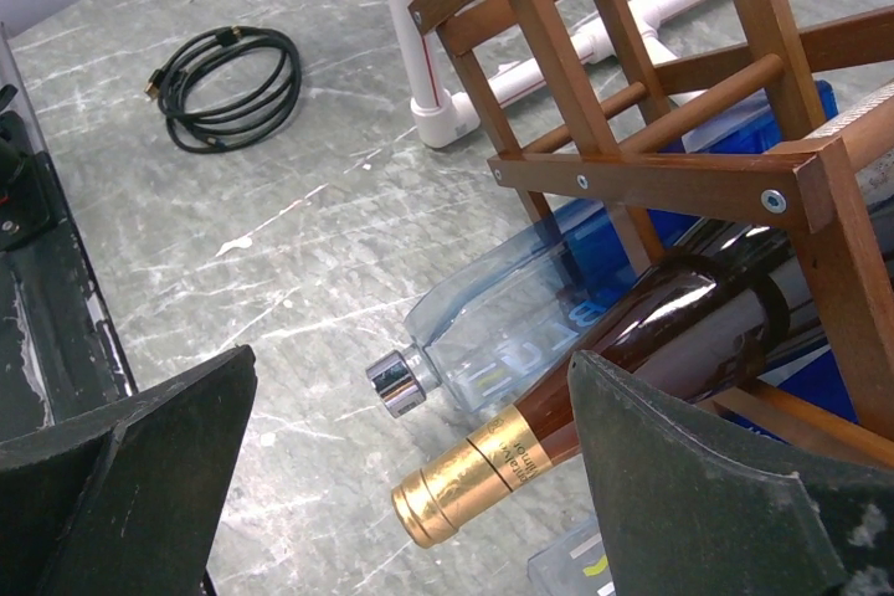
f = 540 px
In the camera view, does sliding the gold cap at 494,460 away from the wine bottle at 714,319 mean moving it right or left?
left
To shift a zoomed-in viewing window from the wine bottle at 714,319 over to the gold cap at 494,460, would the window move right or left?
left
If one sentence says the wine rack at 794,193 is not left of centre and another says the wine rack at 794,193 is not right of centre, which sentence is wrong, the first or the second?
the second
